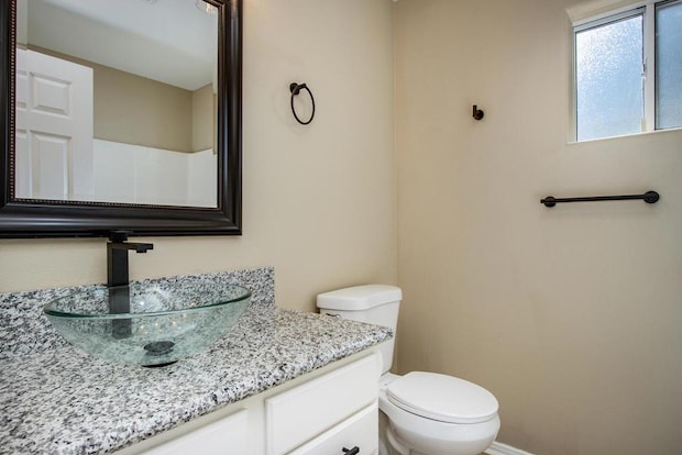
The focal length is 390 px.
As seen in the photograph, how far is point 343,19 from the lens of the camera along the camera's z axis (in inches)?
75.1

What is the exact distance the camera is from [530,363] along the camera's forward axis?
177cm

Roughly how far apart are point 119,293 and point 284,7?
1267mm

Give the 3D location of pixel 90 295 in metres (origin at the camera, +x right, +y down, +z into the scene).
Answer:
(-0.65, 0.18, 1.02)

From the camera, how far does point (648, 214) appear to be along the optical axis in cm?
151

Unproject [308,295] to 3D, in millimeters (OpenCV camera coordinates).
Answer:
(-141, 294, 1693)

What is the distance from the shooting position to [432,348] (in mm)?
2094

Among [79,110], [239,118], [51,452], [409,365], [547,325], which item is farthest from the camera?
[409,365]

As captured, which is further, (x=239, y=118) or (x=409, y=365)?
(x=409, y=365)

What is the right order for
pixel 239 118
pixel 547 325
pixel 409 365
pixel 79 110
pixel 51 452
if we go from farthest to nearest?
pixel 409 365
pixel 547 325
pixel 239 118
pixel 79 110
pixel 51 452

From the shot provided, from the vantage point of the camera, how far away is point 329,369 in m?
0.95

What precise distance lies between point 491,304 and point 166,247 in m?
1.48

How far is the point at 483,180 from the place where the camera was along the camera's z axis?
1.92m

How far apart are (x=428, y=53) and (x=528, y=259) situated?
1.22 meters

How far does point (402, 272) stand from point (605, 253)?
99 cm

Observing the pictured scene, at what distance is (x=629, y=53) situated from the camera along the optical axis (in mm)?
1646

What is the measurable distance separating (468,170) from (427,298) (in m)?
0.71

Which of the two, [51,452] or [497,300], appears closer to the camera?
[51,452]

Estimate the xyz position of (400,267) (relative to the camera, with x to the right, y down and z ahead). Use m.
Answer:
(0.35, 0.23, 2.25)

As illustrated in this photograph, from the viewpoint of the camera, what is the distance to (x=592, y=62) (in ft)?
5.67

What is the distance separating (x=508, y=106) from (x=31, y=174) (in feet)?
6.06

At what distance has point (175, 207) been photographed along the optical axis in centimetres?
123

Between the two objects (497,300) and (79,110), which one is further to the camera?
(497,300)
